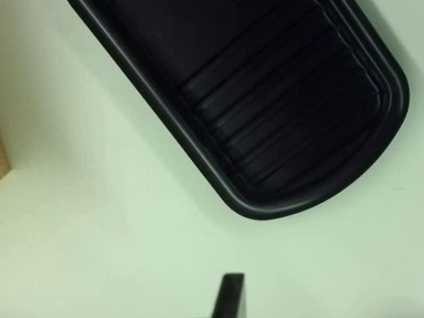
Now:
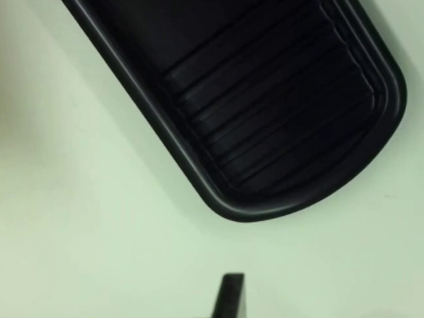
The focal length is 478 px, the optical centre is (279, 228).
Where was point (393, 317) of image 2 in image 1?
[406, 302]
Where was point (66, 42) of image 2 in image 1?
[91, 61]
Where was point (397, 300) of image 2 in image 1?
[410, 285]
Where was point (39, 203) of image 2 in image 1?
[74, 210]
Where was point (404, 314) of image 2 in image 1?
[417, 298]
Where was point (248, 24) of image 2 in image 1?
[258, 34]
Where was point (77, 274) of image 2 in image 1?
[112, 274]
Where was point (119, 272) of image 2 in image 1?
[150, 270]
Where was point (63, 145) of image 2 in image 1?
[93, 156]
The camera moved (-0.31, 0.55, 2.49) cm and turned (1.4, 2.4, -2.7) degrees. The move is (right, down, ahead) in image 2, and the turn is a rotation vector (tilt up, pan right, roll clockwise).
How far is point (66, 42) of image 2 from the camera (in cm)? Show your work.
Match in image 1: (91, 61)
Lens distortion: small
Corrected for the turn = (91, 61) rotated by (-1.4, -2.4, 2.7) degrees = (77, 62)
Disparity in y = 62 - 42 = 20 px
Pixels from centre = 62 - 228 = -166 px
Depth = (focal length * move down - pixels from centre * move ahead) / disparity = (478 * 0.55 - (-166) * 2.49) / 20 = (262.9 - (-413.34)) / 20 = 676.24 / 20 = 33.8 cm
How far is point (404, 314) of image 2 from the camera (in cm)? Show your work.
Match in image 1: (417, 298)
Lens distortion: small
Corrected for the turn = (417, 298) rotated by (-1.4, -2.4, 2.7) degrees = (392, 315)
Disparity in x = 392 - 404 = -12 px
Pixels from centre = 392 - 279 = 113 px
Depth = (focal length * move right - pixels from centre * move ahead) / disparity = (478 * (-0.31) - 113 * 2.49) / (-12) = (-148.18 - 281.37) / (-12) = -429.55 / (-12) = 35.8 cm
